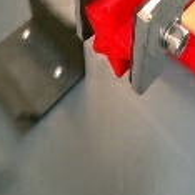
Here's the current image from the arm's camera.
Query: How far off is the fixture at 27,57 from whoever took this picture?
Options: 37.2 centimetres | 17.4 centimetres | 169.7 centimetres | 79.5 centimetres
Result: 37.2 centimetres
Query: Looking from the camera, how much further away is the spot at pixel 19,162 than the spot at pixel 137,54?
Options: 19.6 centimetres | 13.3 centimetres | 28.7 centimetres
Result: 19.6 centimetres
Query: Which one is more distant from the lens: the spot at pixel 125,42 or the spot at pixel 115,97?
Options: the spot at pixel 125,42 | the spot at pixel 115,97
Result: the spot at pixel 115,97
